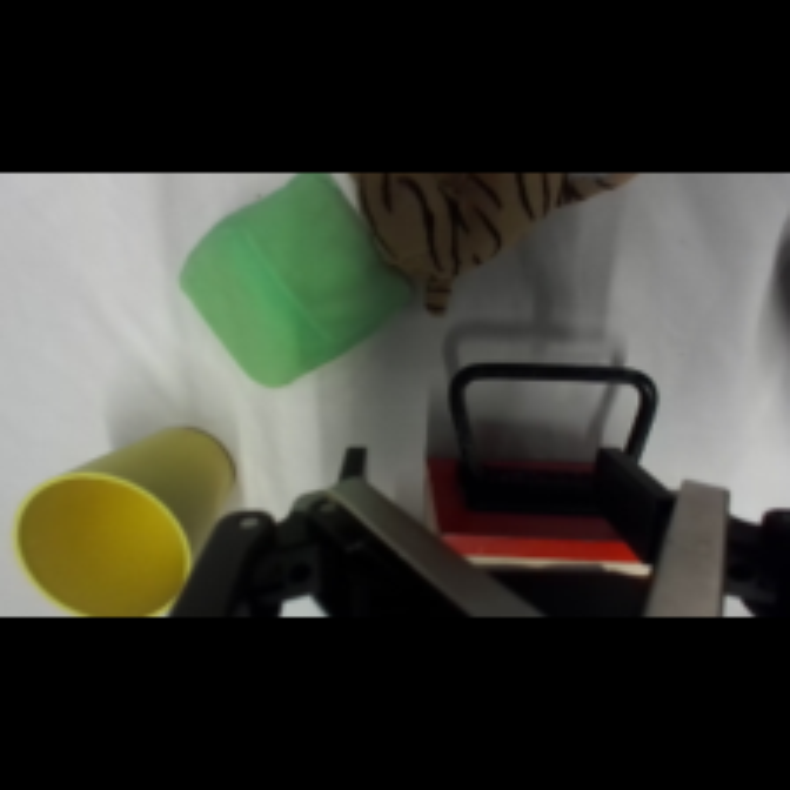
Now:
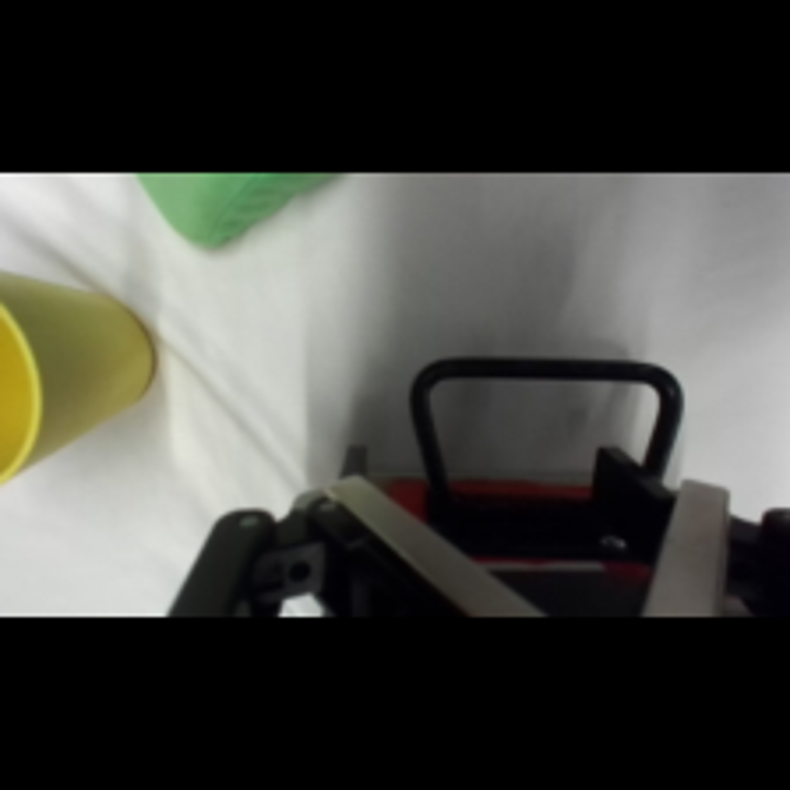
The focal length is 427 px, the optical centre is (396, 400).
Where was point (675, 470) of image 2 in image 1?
hidden
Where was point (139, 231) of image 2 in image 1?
[218, 376]
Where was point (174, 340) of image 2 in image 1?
[249, 451]
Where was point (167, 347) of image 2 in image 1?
[243, 456]
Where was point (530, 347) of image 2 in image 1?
[520, 452]
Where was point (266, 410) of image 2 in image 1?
hidden
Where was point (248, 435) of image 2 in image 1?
hidden
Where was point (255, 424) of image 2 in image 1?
hidden
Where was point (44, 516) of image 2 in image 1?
hidden
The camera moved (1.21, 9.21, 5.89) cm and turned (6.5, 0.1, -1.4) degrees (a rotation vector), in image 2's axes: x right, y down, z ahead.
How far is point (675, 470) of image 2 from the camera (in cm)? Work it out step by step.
In image 1: hidden, so can't triangulate
Depth ~ 21.9 cm
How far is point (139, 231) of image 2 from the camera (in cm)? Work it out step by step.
In image 1: (218, 376)
Lens distortion: small
Without the rotation = (218, 376) rotated by (-6.5, -0.1, 1.4) degrees = (217, 420)
Shift in y = 420 - 231 = 189 px
Pixels from centre = 420 - 400 = 20 px
Depth = (focal length * move down - pixels from centre * move ahead) / shift = (427 * 9.21 - 20 * 5.89) / 189 = (3932.67 - 117.8) / 189 = 3814.87 / 189 = 20.2 cm
